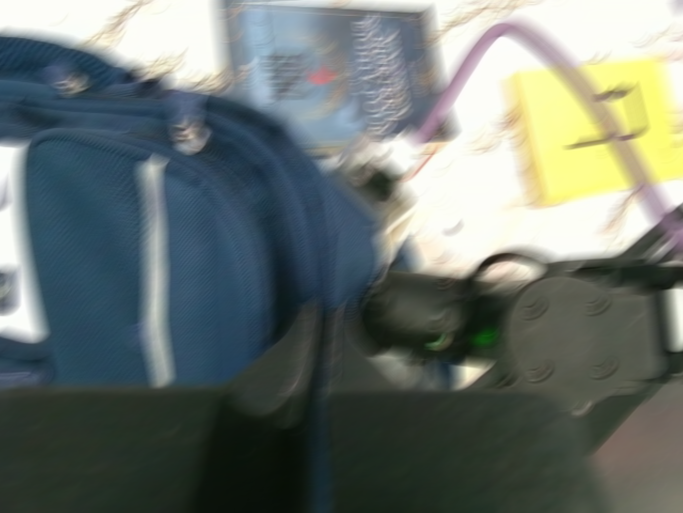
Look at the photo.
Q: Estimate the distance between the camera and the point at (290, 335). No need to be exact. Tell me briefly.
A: About 11 cm.
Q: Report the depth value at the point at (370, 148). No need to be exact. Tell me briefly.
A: Roughly 21 cm.
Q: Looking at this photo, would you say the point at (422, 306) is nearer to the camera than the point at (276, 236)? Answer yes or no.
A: no
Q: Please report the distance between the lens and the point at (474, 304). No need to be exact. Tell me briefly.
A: The point at (474, 304) sits about 25 cm away.
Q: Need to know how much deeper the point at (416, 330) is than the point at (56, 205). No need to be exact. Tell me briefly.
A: Roughly 9 cm.
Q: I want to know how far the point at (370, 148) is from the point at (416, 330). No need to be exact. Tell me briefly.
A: 11 cm or so.
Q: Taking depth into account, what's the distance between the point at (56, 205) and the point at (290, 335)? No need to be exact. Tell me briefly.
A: I get 11 cm.
